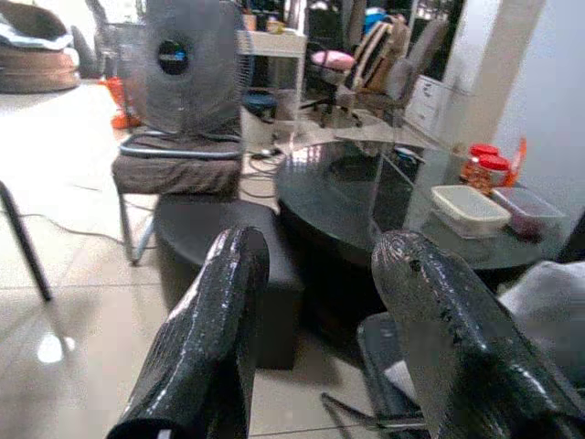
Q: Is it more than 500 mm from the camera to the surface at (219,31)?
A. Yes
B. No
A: A
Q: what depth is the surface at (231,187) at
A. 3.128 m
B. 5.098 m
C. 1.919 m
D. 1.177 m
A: D
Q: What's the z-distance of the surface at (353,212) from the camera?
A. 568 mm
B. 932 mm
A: B
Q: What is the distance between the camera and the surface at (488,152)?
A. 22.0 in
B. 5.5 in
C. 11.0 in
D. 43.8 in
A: D
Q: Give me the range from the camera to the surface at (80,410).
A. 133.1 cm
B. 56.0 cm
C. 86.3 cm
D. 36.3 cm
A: C
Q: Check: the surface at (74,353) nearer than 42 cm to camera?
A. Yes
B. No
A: B
